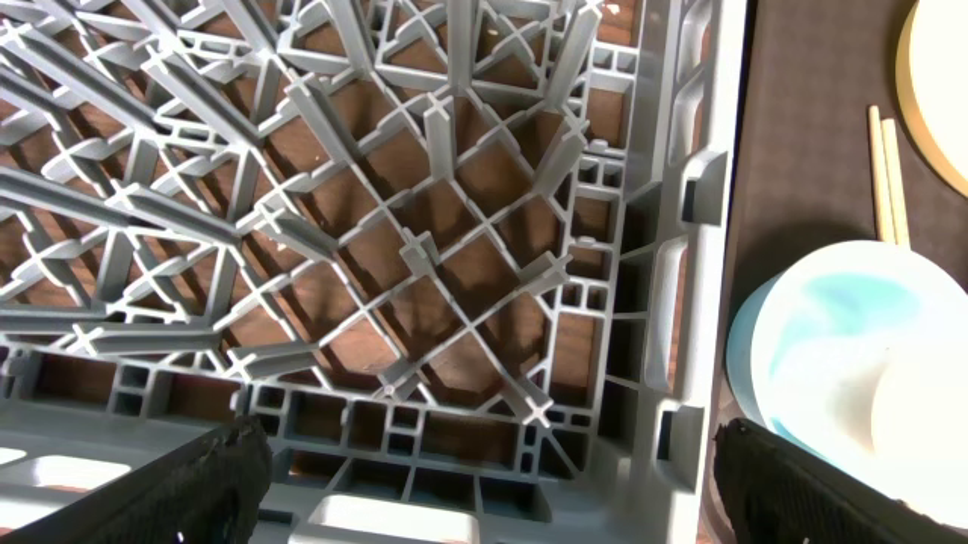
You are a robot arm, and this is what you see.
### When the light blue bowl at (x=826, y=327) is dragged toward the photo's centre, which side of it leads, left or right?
left

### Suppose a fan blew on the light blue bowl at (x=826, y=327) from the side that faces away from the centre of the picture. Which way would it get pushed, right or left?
left

